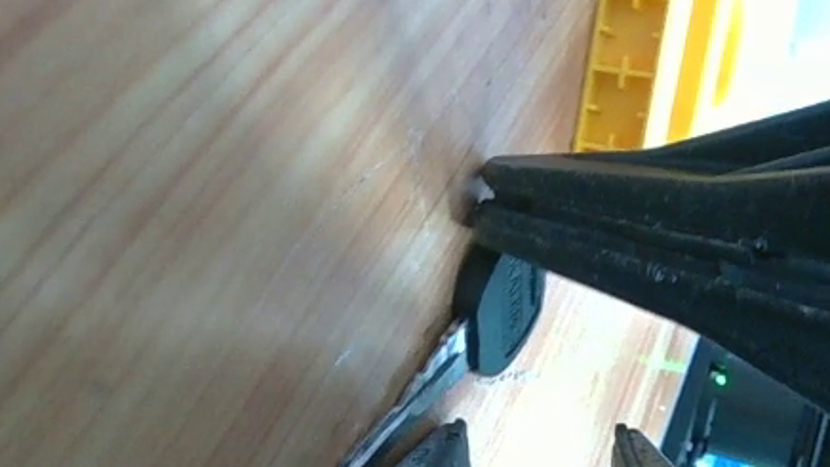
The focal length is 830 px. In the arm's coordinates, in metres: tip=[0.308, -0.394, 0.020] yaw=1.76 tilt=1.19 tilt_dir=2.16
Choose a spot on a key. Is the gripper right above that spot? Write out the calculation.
Key: pixel (499, 279)
Where the gripper would land: (458, 419)
Gap right in the image ≈ 0.005 m
Gap up in the image ≈ 0.028 m
Image right, in the arm's axes = (cos(yaw), sin(yaw)) = (cos(1.76), sin(1.76)) = (-0.188, 0.982)
Image up, in the arm's axes = (-sin(yaw), cos(yaw)) = (-0.982, -0.188)
Move = gap right · image right + gap up · image up = 0.005 · (-0.188, 0.982) + 0.028 · (-0.982, -0.188) = (-0.028, 0.000) m
Goal = tip + move = (0.308, -0.394) + (-0.028, 0.000) = (0.280, -0.394) m
Length of the move = √((-0.028)² + 0.000²) = 0.028 m
Lined up (within 0.02 m)? 0.028 ≥ 0.02, so no
